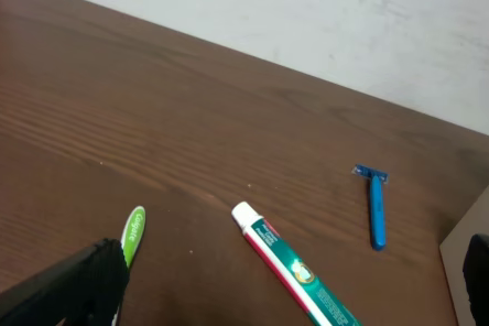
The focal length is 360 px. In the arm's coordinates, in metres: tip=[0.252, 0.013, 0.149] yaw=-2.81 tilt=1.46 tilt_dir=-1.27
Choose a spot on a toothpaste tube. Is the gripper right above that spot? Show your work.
Toothpaste tube: pixel (317, 300)
Where the gripper would land: below the picture
Error right in the picture ≈ 0.070 m
Error up in the picture ≈ 0.086 m
Picture right, in the arm's axes = (cos(yaw), sin(yaw)) = (cos(-2.81), sin(-2.81)) = (-0.946, -0.326)
Picture up, in the arm's axes = (-sin(yaw), cos(yaw)) = (0.326, -0.946)
Move = error right × picture right + error up × picture up = 0.070 × (-0.946, -0.326) + 0.086 × (0.326, -0.946) = (-0.038, -0.104) m
New position = tip + move = (0.252, 0.013) + (-0.038, -0.104) = (0.214, -0.091) m
Length of the move = √((-0.038)² + (-0.104)²) = 0.111 m
Lined up (within 0.02 m)? 0.111 ≥ 0.02, so no
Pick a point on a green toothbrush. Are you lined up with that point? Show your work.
Green toothbrush: pixel (133, 230)
Where the gripper would land: below the picture
Error right in the picture ≈ -0.069 m
Error up in the picture ≈ 0.117 m
Picture right, in the arm's axes = (cos(yaw), sin(yaw)) = (cos(-2.81), sin(-2.81)) = (-0.946, -0.326)
Picture up, in the arm's axes = (-sin(yaw), cos(yaw)) = (0.326, -0.946)
Move = error right × picture right + error up × picture up = -0.069 × (-0.946, -0.326) + 0.117 × (0.326, -0.946) = (0.103, -0.088) m
New position = tip + move = (0.252, 0.013) + (0.103, -0.088) = (0.355, -0.075) m
Length of the move = √(0.103² + (-0.088)²) = 0.135 m
Lined up (within 0.02 m)? 0.135 ≥ 0.02, so no
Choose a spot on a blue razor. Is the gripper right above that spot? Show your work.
Blue razor: pixel (370, 173)
Where the gripper would land: below the picture
Error right in the picture ≈ 0.146 m
Error up in the picture ≈ 0.254 m
Picture right, in the arm's axes = (cos(yaw), sin(yaw)) = (cos(-2.81), sin(-2.81)) = (-0.946, -0.326)
Picture up, in the arm's axes = (-sin(yaw), cos(yaw)) = (0.326, -0.946)
Move = error right × picture right + error up × picture up = 0.146 × (-0.946, -0.326) + 0.254 × (0.326, -0.946) = (-0.055, -0.288) m
New position = tip + move = (0.252, 0.013) + (-0.055, -0.288) = (0.197, -0.275) m
Length of the move = √((-0.055)² + (-0.288)²) = 0.293 m
Lined up (within 0.02 m)? 0.293 ≥ 0.02, so no
